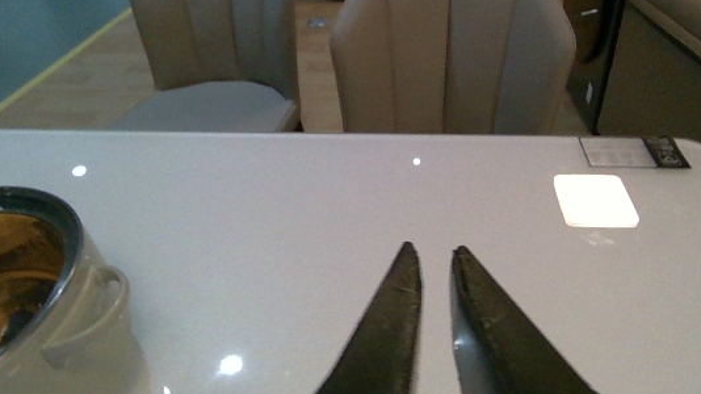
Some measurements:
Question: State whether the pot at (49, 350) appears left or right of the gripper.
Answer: left

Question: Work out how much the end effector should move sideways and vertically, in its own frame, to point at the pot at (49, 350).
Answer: 9.2 inches left, 8.6 inches down

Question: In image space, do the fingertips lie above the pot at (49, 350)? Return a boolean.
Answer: True

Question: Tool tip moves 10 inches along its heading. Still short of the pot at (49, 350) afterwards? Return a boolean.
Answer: False

